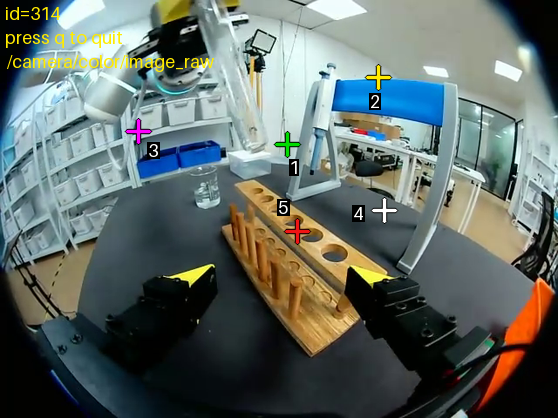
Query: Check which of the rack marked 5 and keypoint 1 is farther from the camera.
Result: keypoint 1
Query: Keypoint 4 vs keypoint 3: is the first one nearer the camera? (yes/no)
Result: Yes.
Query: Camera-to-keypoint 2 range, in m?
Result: 3.28
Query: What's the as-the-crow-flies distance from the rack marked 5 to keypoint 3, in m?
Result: 1.78
